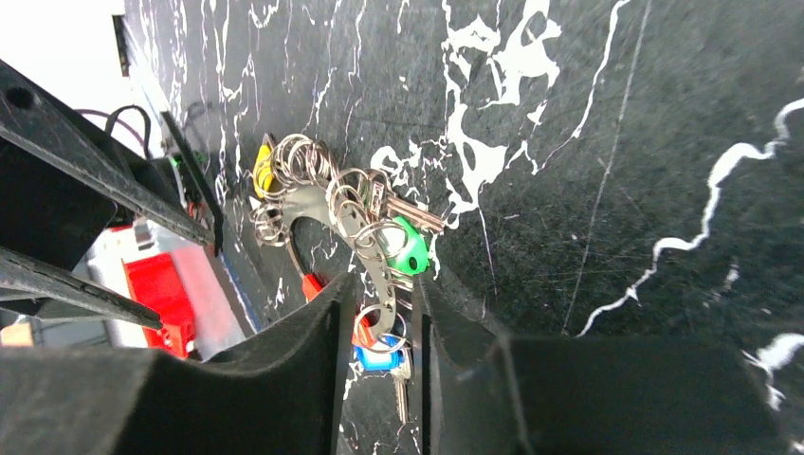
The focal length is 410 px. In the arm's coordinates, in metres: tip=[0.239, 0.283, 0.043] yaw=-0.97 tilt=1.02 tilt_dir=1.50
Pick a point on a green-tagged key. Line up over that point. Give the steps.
Green-tagged key: at (411, 261)
Spot straight below the gripper: (436, 261)
Error right in the picture ≈ -0.013 m
Error up in the picture ≈ -0.003 m
Picture right, in the arm's axes = (cos(yaw), sin(yaw)) = (cos(-0.97), sin(-0.97)) = (0.565, -0.825)
Picture up, in the arm's axes = (-sin(yaw), cos(yaw)) = (0.825, 0.565)
Move = error right * picture right + error up * picture up = -0.013 * (0.565, -0.825) + (-0.003) * (0.825, 0.565) = (-0.010, 0.009) m
Target = tip + move = (0.239, 0.283) + (-0.010, 0.009) = (0.229, 0.292) m
Distance to move = sqrt((-0.010)^2 + 0.009^2) = 0.013 m
Lined up to begin with (within 0.02 m)? 0.013 < 0.02, so yes
